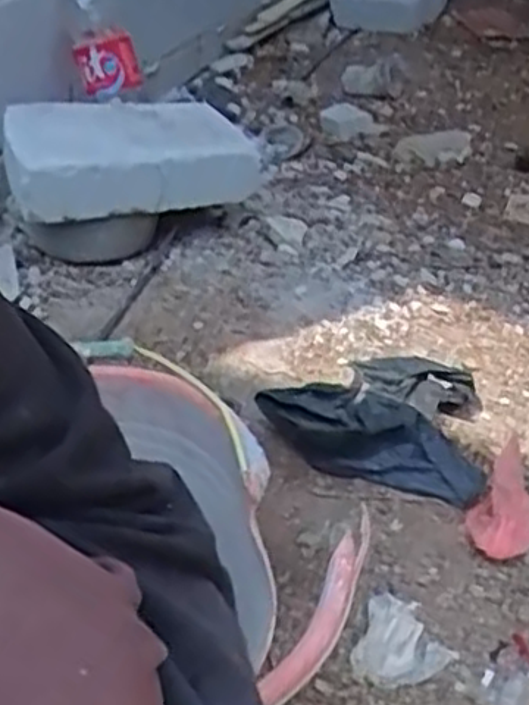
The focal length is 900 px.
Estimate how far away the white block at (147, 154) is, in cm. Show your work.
Opposite edges: (4, 164), (260, 159)
Real span ≈ 31.6 cm
Span in pixels = √((260 - 4)² + (164 - 159)²) = 256 px
Distance = focal length · real span / span in pixels = 900 · 31.6 / 256 = 111.1 cm
